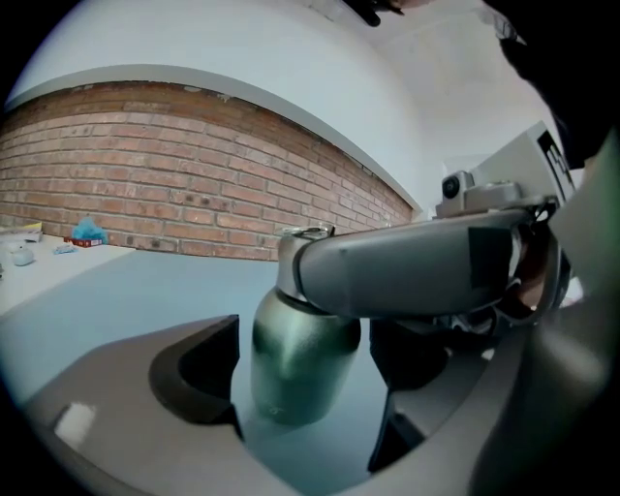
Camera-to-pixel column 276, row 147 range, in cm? Around 57.1 cm.
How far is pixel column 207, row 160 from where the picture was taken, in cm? I'd say 43.7 cm.
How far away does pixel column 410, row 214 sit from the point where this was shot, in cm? It's about 142.4 cm away.
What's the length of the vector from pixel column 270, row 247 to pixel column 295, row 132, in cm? About 57.1 cm, straight-line.
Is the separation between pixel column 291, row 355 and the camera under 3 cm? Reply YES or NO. NO
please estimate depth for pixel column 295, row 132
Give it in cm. Roughly 60.2 cm.
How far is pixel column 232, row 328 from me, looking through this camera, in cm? 9.0 cm or so.
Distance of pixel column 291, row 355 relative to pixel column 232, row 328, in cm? Straight line: 4.6 cm.
